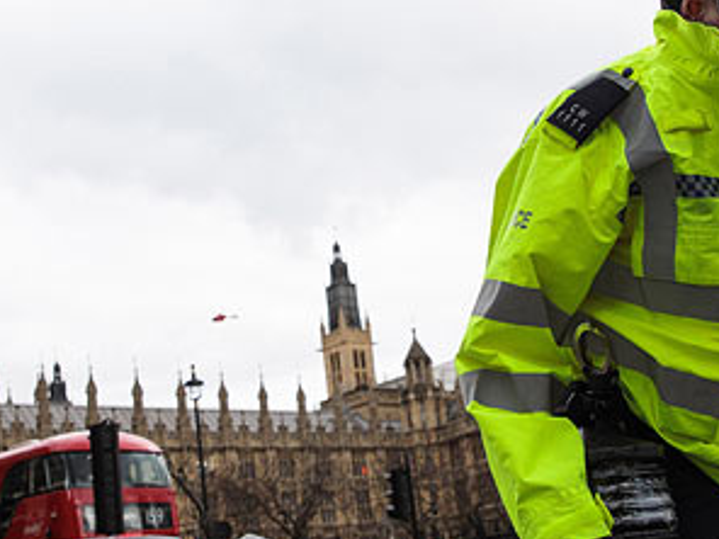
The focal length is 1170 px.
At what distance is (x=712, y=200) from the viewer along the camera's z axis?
1.98 meters

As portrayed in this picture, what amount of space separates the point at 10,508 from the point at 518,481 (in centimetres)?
1870

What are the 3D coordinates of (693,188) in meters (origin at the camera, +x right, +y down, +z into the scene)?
(0.57, -0.14, 1.97)

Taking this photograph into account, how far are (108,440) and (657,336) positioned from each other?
1619cm

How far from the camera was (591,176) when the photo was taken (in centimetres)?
194

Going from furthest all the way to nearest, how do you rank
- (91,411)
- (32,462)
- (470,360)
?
1. (91,411)
2. (32,462)
3. (470,360)

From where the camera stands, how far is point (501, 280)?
191cm

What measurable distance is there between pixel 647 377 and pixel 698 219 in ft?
0.92

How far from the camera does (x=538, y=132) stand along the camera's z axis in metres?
2.00

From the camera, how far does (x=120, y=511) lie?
18005 millimetres

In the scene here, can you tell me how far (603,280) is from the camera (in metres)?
2.03

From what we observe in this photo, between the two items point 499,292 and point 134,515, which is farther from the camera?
point 134,515

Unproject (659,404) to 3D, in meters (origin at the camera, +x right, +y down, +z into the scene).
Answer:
(0.50, 0.22, 1.94)

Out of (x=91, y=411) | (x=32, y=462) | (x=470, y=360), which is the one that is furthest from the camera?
(x=91, y=411)

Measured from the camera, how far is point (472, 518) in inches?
2132

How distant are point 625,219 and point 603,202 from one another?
0.11 metres

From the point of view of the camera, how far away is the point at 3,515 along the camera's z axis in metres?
19.2

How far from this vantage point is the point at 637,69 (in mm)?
2030

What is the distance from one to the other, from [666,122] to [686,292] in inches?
11.4

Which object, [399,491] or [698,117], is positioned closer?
[698,117]

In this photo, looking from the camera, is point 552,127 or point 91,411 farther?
point 91,411

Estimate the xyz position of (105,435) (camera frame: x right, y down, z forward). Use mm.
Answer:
(-3728, 2440, 17397)

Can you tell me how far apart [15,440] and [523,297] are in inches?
3020
